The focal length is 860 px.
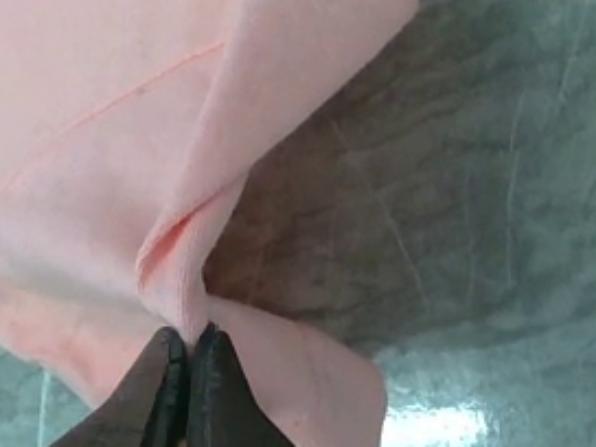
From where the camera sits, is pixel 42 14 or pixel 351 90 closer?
pixel 351 90

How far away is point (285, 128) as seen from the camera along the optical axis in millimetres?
201

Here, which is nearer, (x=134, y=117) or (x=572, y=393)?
(x=572, y=393)

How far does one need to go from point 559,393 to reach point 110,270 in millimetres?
125

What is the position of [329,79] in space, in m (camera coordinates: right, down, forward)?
(0.007, -0.034, 0.205)

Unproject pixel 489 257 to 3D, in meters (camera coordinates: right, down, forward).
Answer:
(0.050, 0.009, 0.233)

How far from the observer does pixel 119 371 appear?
26.7 cm

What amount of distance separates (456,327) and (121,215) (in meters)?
0.099

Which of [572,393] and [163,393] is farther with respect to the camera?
[572,393]

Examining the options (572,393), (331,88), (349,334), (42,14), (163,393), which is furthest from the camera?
(42,14)

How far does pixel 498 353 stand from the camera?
0.234 meters

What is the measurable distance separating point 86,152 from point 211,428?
18.6 centimetres

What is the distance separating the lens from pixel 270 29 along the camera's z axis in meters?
0.196

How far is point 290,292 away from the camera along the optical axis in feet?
0.843

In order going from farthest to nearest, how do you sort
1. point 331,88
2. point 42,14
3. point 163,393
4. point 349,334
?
1. point 42,14
2. point 349,334
3. point 331,88
4. point 163,393

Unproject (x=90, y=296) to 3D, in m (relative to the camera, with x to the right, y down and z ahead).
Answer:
(-0.063, 0.022, 0.258)

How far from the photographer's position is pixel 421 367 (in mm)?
243

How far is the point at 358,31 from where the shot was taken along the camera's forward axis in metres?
0.205

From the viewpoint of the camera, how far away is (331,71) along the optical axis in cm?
20.4

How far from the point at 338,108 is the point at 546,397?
0.096 meters

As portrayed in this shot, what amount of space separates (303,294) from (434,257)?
41 mm

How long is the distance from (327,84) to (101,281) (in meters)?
0.090

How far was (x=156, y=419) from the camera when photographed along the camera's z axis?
0.329 feet
